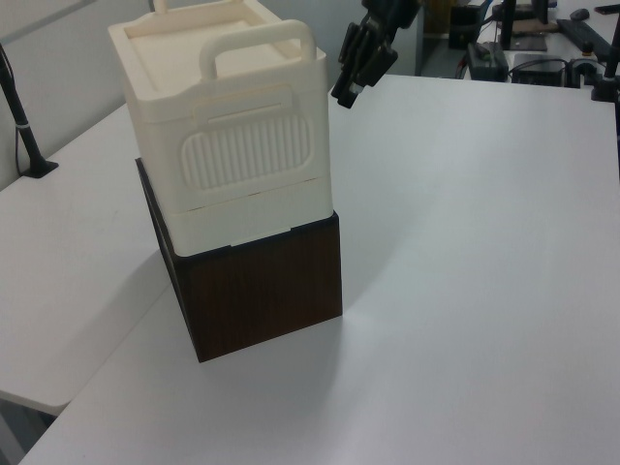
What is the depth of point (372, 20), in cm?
80.9
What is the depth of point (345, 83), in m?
0.859
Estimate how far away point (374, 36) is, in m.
0.791
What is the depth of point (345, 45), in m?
0.863
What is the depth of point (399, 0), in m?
0.762
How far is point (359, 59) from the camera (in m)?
0.803
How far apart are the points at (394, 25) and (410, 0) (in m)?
0.036
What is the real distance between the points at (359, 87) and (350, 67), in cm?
4.7
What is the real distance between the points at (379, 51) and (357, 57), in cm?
4.6
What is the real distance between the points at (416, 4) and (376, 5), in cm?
5.3
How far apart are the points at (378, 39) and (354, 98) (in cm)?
8.7
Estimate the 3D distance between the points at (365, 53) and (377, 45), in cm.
2.4
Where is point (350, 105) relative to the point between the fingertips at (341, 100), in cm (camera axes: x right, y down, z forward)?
1.2, 1.0, -1.5
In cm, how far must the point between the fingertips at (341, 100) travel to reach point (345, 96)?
2.5
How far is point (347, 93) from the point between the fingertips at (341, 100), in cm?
2.8
